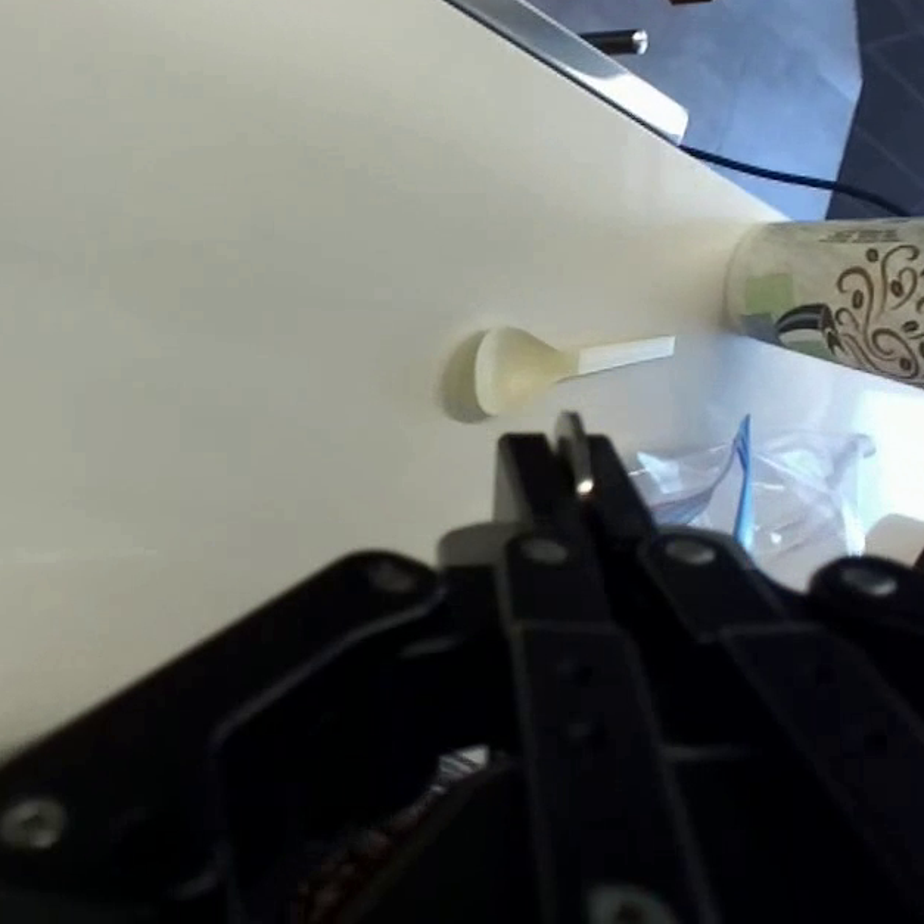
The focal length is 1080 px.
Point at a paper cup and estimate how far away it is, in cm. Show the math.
Location: (898, 299)
Edge pixels: (882, 220), (882, 375)
Apparent span = 375 - 220 = 155 px
Actual span ~ 6.9 cm
Depth = focal length * actual span / apparent span = 1080 * 6.9 / 155 = 48.1 cm
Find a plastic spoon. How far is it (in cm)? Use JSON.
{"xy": [525, 366], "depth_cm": 43.3}
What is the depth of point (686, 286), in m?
0.511
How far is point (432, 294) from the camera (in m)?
0.405
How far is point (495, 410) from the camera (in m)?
0.426
